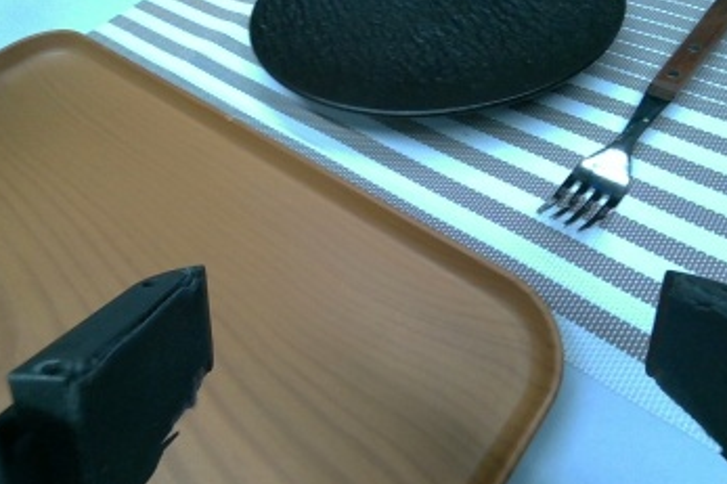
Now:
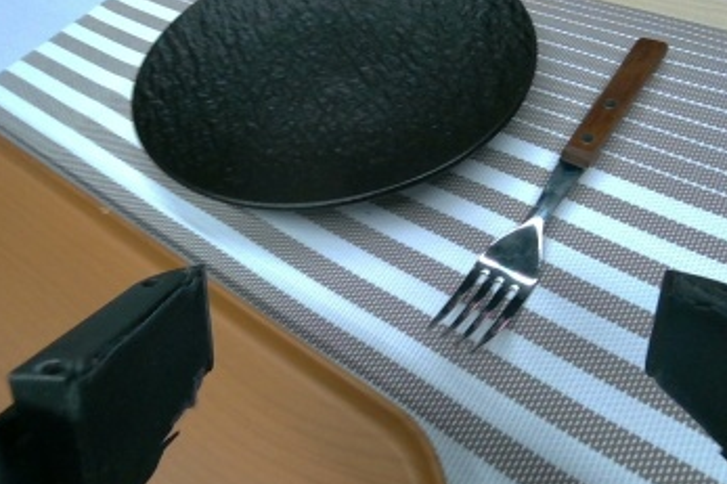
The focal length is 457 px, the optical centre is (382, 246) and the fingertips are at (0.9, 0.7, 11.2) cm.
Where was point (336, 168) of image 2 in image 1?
[440, 91]
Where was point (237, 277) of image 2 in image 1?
[350, 177]
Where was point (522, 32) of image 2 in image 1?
out of view
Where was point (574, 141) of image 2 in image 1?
[661, 77]
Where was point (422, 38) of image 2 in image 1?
out of view
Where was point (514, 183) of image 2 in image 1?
[600, 114]
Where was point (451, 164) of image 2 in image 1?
[547, 87]
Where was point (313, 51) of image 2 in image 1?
[407, 2]
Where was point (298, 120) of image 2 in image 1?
[399, 56]
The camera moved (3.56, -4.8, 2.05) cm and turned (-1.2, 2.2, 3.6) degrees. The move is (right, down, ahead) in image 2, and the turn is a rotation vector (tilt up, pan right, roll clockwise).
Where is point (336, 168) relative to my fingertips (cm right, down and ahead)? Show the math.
Match in image 1: (440, 91)
Lens distortion: small
Corrected for the turn = (440, 91) rotated by (1.2, -2.2, -3.6) degrees = (412, 78)
Shift in y = 78 - 168 = -90 px
Pixels from centre = 78 - 246 = -168 px
Depth = (focal length * move down - pixels from centre * move ahead) / shift = (457 * (-4.8) - (-168) * 2.05) / (-90) = (-2193.6 - (-344.4)) / (-90) = -1849.2 / (-90) = 20.5 cm
Right of the camera = (x - centre x) * depth / focal length = (336 - 382) * 20.5 / 457 = -2.1 cm
Down from the camera = (y - centre y) * depth / focal length = (168 - 246) * 20.5 / 457 = -3.5 cm
From the fingertips = (right, down, depth) - fingertips = (-2.1, -3.5, 20.5) - (0.9, 0.7, 11.2) = (-3.0, -4.2, 9.3) cm
Would closing now pinch that exact spot? no
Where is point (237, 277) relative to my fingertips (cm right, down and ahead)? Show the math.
Match in image 1: (350, 177)
Lens distortion: small
Corrected for the turn = (350, 177) rotated by (1.2, -2.2, -3.6) degrees = (328, 170)
Shift in y = 170 - 277 = -107 px
Pixels from centre = 170 - 246 = -76 px
Depth = (focal length * move down - pixels from centre * move ahead) / shift = (457 * (-4.8) - (-76) * 2.05) / (-107) = (-2193.6 - (-155.8)) / (-107) = -2037.8 / (-107) = 19.0 cm
Right of the camera = (x - centre x) * depth / focal length = (237 - 382) * 19.0 / 457 = -6.0 cm
Down from the camera = (y - centre y) * depth / focal length = (277 - 246) * 19.0 / 457 = 1.3 cm
From the fingertips = (right, down, depth) - fingertips = (-6.0, 1.3, 19.0) - (0.9, 0.7, 11.2) = (-6.9, 0.6, 7.8) cm
Would closing now pinch that exact spot? no
